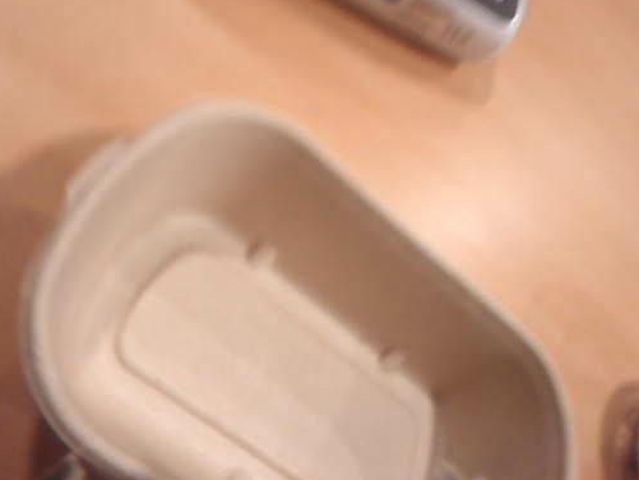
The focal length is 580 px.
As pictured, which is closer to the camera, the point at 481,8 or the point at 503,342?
the point at 503,342

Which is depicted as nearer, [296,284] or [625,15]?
[296,284]

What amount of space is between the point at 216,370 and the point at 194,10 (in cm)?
15.0

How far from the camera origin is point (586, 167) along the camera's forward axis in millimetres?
385

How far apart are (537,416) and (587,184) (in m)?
0.21

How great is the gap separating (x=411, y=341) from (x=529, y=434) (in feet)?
0.18

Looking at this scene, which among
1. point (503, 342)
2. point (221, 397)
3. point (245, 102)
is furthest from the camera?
point (245, 102)

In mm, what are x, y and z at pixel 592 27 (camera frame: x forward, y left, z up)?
(457, -210, 164)

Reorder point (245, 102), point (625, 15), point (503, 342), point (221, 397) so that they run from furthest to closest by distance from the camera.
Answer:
point (625, 15) > point (245, 102) > point (503, 342) > point (221, 397)

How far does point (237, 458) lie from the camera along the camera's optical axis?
0.19 metres

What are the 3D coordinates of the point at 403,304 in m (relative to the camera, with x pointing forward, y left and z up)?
(0.222, -0.032, -0.025)

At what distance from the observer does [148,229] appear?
20.0cm

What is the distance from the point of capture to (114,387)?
0.18m

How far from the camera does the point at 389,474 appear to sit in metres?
0.23

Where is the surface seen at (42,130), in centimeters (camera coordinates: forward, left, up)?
(19.3, 9.2, 3.6)

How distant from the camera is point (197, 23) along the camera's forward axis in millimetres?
244

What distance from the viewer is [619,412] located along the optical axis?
323mm

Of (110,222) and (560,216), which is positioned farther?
(560,216)

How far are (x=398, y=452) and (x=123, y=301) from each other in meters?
0.12

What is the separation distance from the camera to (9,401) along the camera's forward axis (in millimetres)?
162

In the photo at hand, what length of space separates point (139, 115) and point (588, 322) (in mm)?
266

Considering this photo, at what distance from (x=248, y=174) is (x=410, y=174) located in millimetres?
114

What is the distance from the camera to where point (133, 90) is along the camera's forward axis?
0.22m
